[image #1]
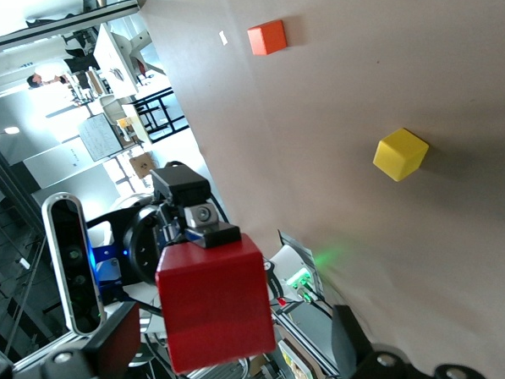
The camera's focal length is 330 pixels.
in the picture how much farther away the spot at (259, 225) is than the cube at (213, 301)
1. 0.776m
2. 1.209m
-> 2.
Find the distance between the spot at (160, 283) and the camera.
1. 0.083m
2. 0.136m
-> 2.
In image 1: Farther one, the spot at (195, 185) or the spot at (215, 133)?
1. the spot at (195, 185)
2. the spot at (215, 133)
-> 2.
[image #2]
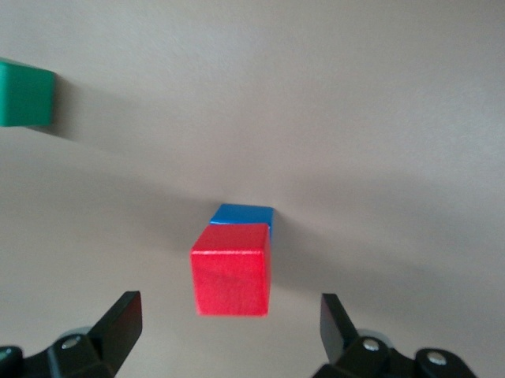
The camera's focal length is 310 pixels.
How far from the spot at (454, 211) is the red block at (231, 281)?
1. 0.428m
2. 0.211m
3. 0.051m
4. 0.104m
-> 2.
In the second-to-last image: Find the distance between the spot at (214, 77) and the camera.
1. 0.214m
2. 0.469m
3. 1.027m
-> 3.
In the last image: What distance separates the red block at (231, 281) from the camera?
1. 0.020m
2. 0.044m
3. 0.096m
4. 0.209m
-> 4.
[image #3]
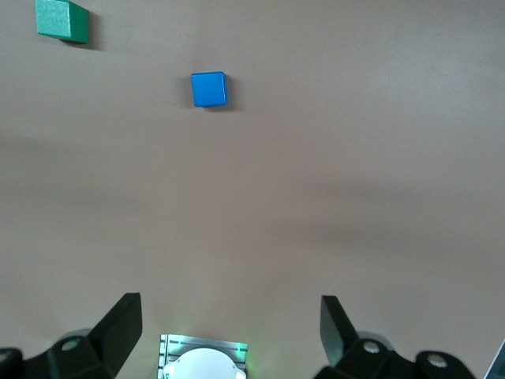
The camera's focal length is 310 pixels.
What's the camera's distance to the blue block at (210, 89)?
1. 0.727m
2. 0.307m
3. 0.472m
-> 3.
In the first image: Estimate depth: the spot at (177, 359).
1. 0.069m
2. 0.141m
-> 2.
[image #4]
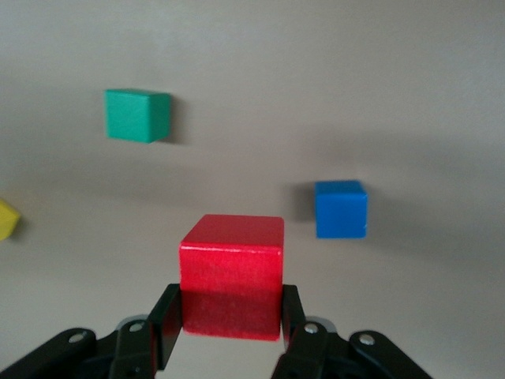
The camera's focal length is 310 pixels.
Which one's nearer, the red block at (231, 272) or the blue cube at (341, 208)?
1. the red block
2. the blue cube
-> 1.
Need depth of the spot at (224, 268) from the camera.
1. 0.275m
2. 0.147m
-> 2.
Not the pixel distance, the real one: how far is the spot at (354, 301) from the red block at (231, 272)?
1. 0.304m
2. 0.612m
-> 1.
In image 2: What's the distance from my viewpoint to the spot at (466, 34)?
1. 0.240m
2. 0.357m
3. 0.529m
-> 1.
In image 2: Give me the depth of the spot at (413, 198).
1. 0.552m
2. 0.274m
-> 2.
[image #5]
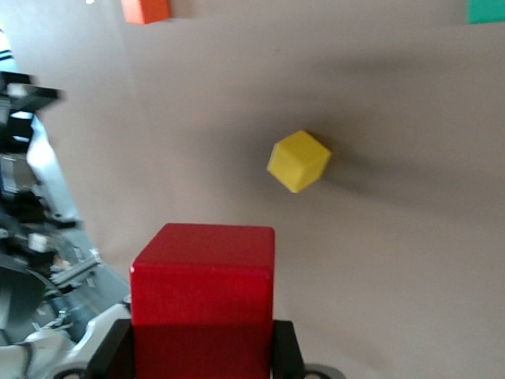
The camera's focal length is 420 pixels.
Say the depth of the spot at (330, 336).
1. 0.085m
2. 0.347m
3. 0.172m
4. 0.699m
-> 4.
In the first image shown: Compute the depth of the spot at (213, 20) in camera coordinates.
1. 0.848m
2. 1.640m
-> 1.
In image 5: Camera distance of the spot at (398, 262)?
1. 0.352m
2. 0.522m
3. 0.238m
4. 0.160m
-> 2.
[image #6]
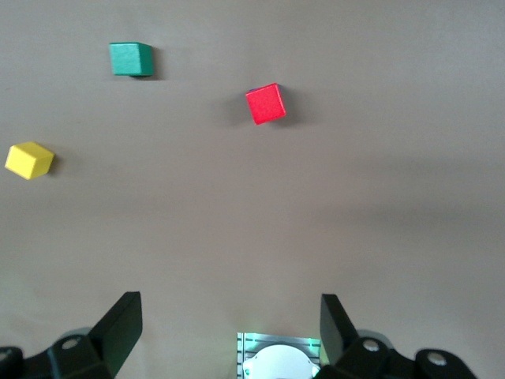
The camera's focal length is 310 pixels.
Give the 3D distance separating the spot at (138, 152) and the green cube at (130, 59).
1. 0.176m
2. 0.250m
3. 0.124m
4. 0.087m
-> 1.
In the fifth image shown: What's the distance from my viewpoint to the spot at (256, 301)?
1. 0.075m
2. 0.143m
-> 2.
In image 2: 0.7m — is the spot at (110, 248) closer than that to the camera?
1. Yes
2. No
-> 1.
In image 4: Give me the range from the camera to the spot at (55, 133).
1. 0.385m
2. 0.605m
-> 1.
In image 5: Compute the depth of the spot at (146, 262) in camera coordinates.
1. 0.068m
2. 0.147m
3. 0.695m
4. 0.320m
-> 2.
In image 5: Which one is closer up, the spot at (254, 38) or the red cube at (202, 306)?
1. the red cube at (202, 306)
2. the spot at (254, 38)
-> 1.
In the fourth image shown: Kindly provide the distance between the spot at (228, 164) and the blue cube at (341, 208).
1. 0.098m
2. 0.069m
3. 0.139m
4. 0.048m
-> 3.
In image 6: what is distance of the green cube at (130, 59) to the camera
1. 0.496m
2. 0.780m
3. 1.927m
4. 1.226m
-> 1.
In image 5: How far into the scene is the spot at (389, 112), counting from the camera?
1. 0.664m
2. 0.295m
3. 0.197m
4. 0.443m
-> 4.
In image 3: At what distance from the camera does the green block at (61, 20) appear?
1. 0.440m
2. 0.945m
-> 1.
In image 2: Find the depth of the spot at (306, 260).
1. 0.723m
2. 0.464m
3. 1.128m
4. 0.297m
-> 4.
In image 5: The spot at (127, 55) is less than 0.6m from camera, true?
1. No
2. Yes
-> 1.
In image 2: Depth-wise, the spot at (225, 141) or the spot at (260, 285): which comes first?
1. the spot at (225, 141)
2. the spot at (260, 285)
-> 2.
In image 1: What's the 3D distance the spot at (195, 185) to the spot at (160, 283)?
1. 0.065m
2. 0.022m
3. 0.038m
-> 1.
